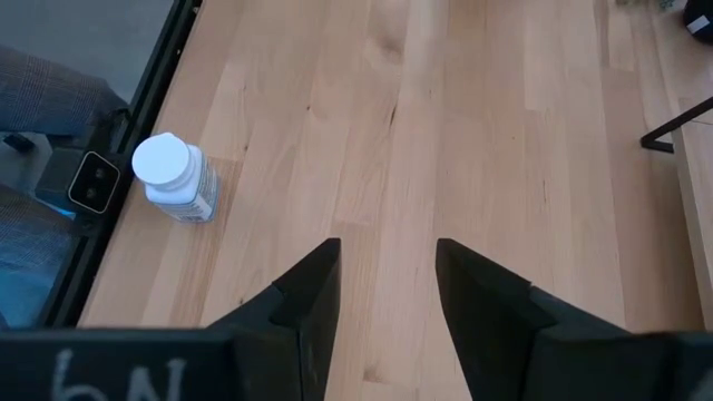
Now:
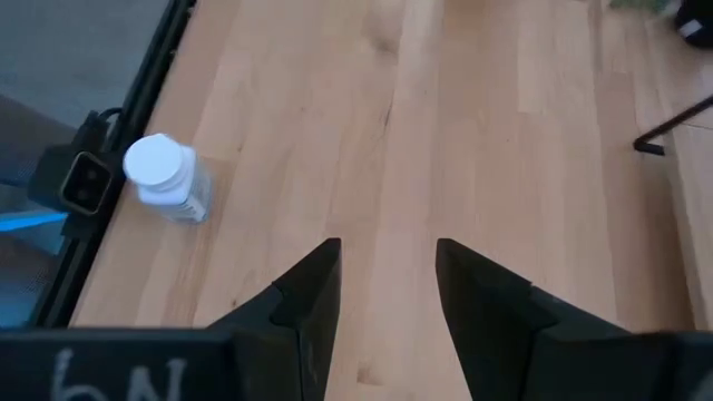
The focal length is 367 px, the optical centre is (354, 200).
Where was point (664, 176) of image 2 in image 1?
[673, 174]
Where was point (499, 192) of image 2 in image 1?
[505, 190]
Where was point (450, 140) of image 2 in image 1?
[456, 139]
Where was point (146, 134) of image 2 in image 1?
[153, 133]
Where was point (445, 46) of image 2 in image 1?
[450, 44]
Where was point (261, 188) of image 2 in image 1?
[267, 187]
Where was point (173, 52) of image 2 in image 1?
[179, 52]
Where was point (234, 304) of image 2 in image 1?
[240, 303]
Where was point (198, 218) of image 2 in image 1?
[205, 217]
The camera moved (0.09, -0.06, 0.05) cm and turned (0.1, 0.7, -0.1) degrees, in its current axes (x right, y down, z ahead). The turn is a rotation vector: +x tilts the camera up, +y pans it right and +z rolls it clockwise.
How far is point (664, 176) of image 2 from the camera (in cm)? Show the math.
Match in image 1: (673, 174)
Lens distortion: small
Without the rotation = (673, 174) rotated by (-0.1, -0.7, 0.1) degrees = (665, 175)
Parallax in x = 665 - 664 = 1 px, too small to triangulate
Depth ≈ 39.6 cm
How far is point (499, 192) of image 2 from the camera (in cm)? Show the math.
Match in image 1: (505, 190)
Lens distortion: small
Without the rotation = (505, 190) rotated by (-0.1, -0.7, 0.1) degrees = (500, 191)
Parallax in x = 500 - 499 = 1 px, too small to triangulate
Depth ≈ 36.9 cm
